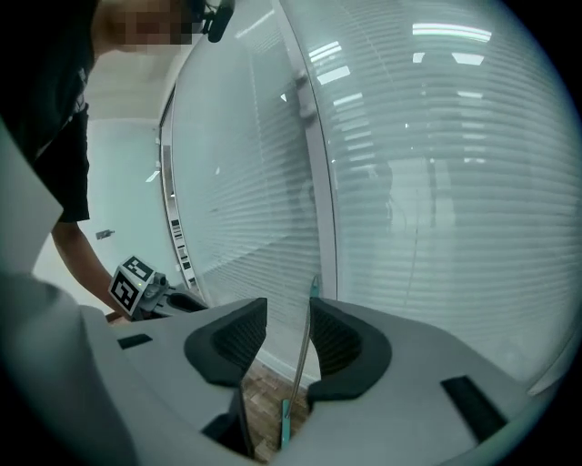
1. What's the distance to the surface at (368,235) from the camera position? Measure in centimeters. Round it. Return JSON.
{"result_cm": 25}
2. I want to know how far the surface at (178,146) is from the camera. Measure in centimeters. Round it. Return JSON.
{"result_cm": 69}
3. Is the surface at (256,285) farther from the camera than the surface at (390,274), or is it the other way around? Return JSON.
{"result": "surface at (256,285)"}
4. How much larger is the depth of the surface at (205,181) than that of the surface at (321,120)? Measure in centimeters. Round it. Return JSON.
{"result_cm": 32}
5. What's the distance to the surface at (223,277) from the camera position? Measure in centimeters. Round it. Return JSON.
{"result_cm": 69}
